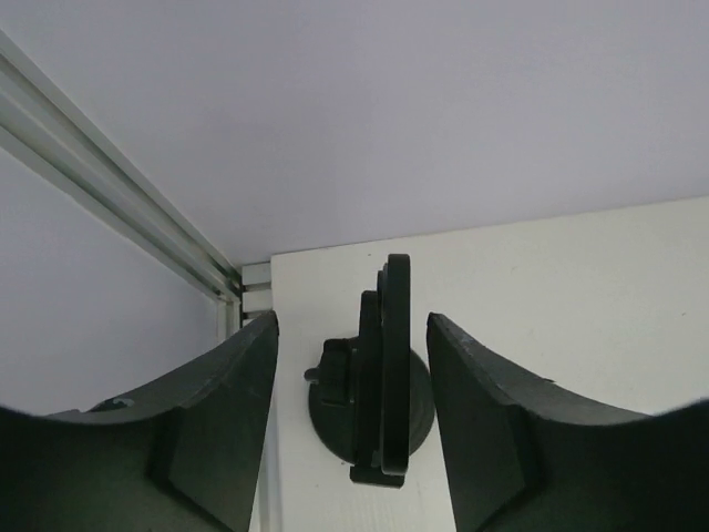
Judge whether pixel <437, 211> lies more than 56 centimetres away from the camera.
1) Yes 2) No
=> 2
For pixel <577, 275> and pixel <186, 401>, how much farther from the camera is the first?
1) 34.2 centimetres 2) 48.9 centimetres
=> 1
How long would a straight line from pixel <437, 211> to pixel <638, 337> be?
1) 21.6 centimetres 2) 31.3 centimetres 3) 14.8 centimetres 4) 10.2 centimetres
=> 1
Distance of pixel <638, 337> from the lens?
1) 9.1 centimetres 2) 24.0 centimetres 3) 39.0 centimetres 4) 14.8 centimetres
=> 3
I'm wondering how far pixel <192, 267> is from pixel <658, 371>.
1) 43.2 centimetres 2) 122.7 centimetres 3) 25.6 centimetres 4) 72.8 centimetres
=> 1
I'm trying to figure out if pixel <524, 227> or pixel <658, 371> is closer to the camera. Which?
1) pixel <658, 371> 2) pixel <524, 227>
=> 1
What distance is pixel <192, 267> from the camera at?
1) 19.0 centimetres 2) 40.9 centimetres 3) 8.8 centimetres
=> 2
